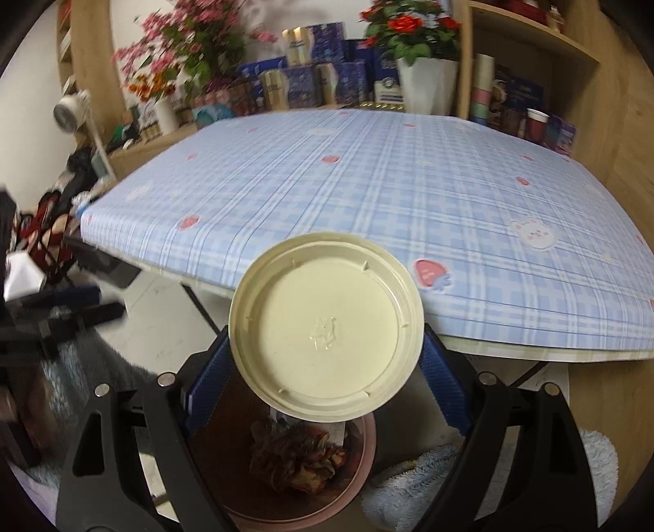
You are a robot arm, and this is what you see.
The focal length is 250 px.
- distance the cream plastic lid at (x=325, y=328) to pixel (x=338, y=436): 404 millimetres
- the cream plastic lid at (x=325, y=328) depth estimate: 113 millimetres
- distance camera to pixel (x=144, y=108): 1098 millimetres
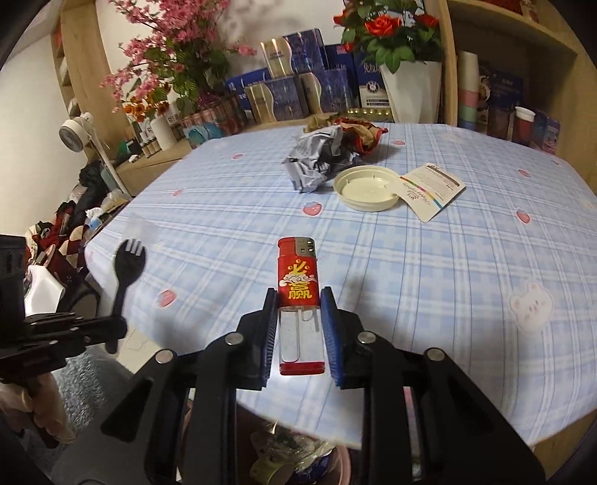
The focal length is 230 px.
- distance the white lid at (x=368, y=188) to the red lighter at (x=299, y=284): 213 millimetres
- the white lid at (x=368, y=188) depth estimate: 296 millimetres
- distance camera to the fork at (x=129, y=265): 150 millimetres
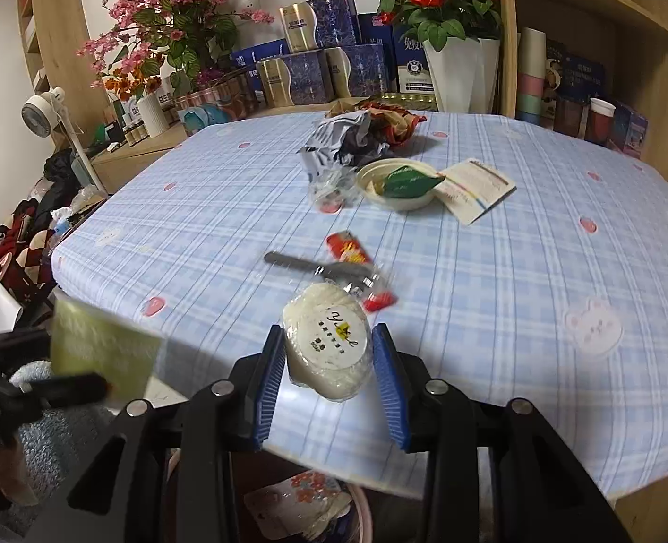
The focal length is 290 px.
- distance pixel (x=167, y=419) to the red wrapper at (x=352, y=252): 190 millimetres
- the grey spoon at (x=319, y=266) depth estimate: 238 millimetres
- distance camera to pixel (x=315, y=243): 270 millimetres
